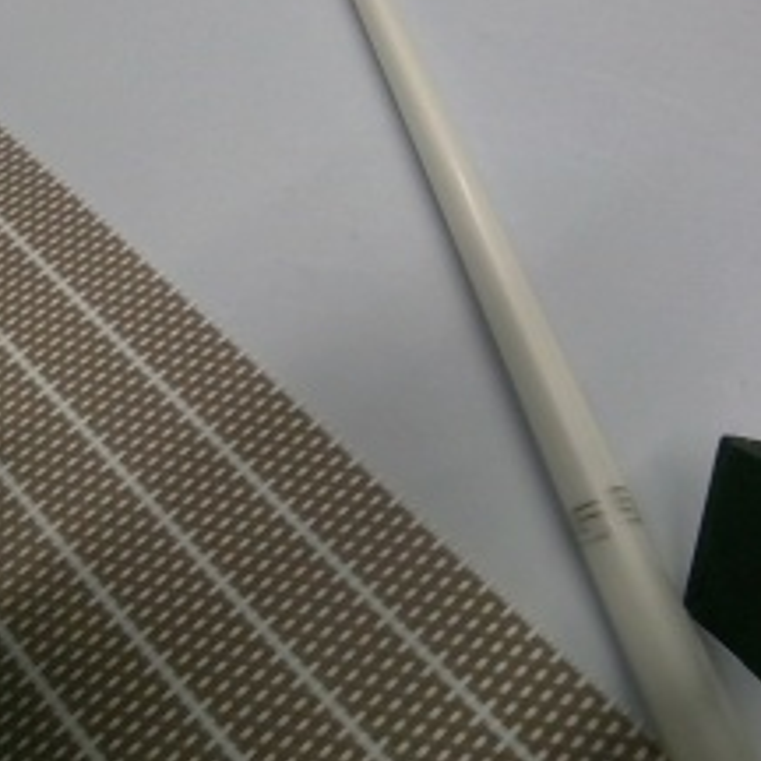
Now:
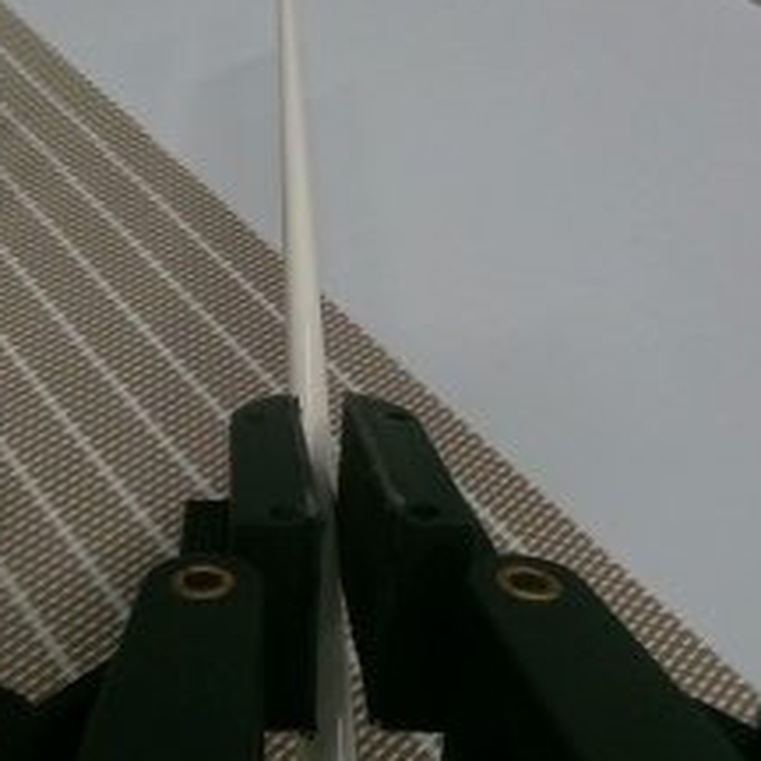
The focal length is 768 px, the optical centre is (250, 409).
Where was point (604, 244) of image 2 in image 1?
[430, 54]
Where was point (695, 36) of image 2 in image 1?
out of view
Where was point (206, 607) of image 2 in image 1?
on the gripper
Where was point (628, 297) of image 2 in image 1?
[454, 121]
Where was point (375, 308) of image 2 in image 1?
[110, 176]
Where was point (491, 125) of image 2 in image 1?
out of view
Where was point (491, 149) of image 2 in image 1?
out of view
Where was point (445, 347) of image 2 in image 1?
[195, 216]
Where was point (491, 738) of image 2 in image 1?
on the gripper
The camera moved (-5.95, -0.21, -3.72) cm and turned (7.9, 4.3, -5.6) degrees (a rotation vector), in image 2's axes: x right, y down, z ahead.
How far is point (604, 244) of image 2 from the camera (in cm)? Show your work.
Same point in image 1: (430, 54)
Lens distortion: small
Corrected for the turn = (430, 54) rotated by (-7.9, -4.3, 5.6) degrees = (389, 195)
Parallax in x = 389 - 604 = -215 px
Pixels from centre = 389 - 250 = 139 px
Depth = (focal length * move right - pixels from centre * move ahead) / parallax = (768 * (-5.95) - 139 * (-3.72)) / (-215) = (-4569.6 - (-517.08)) / (-215) = -4052.52 / (-215) = 18.8 cm
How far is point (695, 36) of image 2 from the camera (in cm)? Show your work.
Same point in image 1: out of view, so can't triangulate
Depth by eye ≈ 24.0 cm
